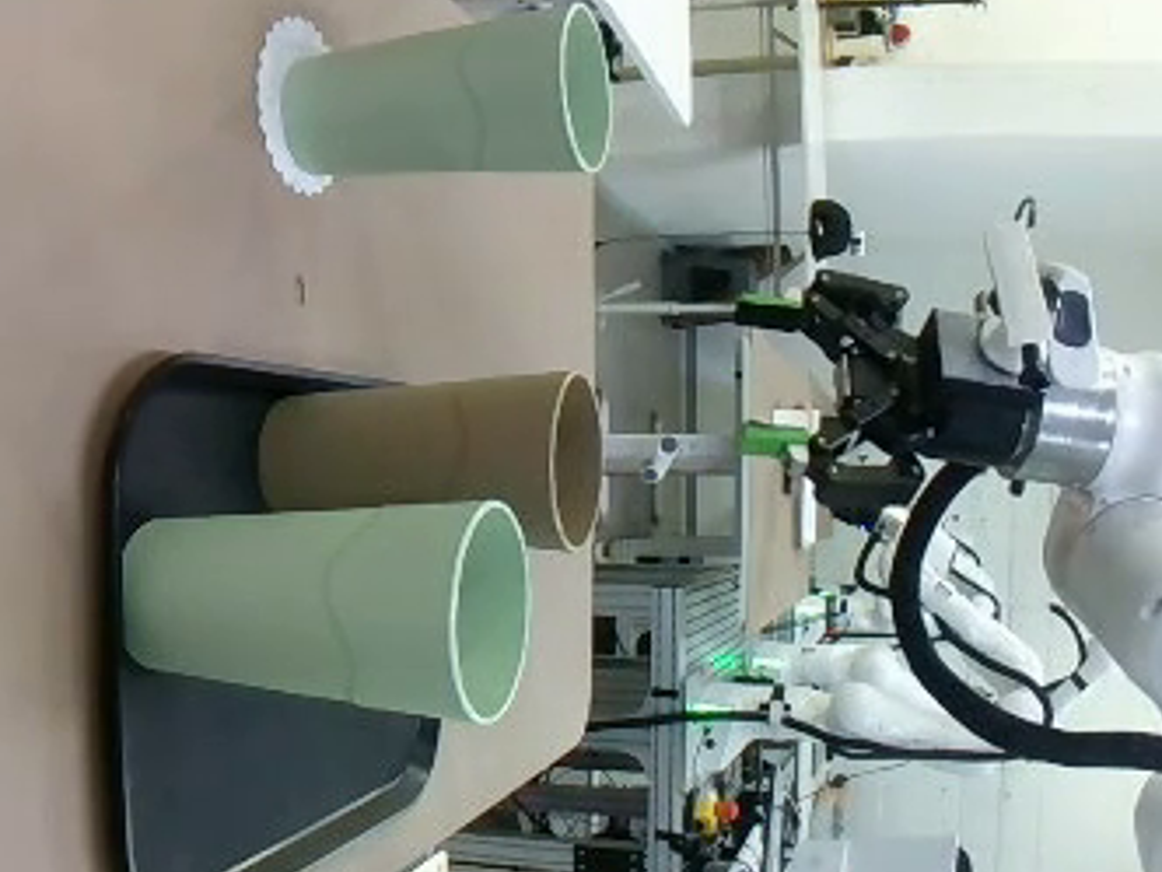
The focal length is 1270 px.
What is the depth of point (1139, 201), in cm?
410.4
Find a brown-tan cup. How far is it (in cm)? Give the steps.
Location: (470, 439)
Opposite edges: (260, 460), (600, 460)
Apparent size = 600 − 260 = 340 px
Real size ≈ 16.4 cm
Depth = focal length × real size / apparent size = 1270 × 16.4 / 340 = 61.3 cm
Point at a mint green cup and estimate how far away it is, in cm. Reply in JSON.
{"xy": [393, 611], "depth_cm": 43.5}
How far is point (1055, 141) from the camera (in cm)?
383.7
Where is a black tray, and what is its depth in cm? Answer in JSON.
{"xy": [239, 786], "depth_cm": 60.7}
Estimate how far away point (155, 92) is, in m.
0.495
